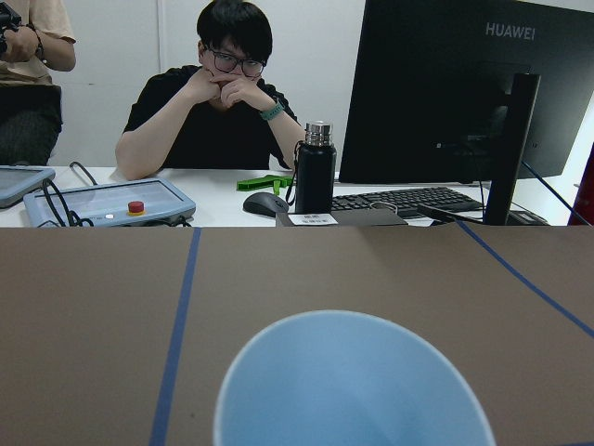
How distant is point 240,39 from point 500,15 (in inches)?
24.33

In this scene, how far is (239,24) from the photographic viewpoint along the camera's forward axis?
105.6 centimetres

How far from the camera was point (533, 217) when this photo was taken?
0.95 meters

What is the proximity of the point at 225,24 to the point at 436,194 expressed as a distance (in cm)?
68.2

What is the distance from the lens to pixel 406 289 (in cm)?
48.3

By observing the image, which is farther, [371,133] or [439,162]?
[439,162]

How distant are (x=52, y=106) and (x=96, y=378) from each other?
146.8 cm

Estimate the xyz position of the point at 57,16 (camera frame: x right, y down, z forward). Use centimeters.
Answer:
(-80.7, -68.9, 143.1)

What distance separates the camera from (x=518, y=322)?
0.43m

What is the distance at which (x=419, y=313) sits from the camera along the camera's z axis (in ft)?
1.44

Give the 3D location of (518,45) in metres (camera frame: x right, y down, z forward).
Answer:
(0.372, -0.295, 0.719)

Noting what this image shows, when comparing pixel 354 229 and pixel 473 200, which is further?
pixel 473 200

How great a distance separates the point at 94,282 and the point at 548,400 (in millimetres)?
438

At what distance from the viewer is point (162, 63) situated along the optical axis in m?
2.18

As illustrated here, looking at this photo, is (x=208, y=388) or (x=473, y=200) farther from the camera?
(x=473, y=200)

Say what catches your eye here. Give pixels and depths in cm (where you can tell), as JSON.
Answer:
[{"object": "person", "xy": [224, 102], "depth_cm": 107.8}, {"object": "cup", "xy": [353, 386]}, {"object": "black bottle", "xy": [316, 172], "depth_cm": 77.5}]

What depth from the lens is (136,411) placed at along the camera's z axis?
11.88 inches

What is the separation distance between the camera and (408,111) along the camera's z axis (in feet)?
2.34
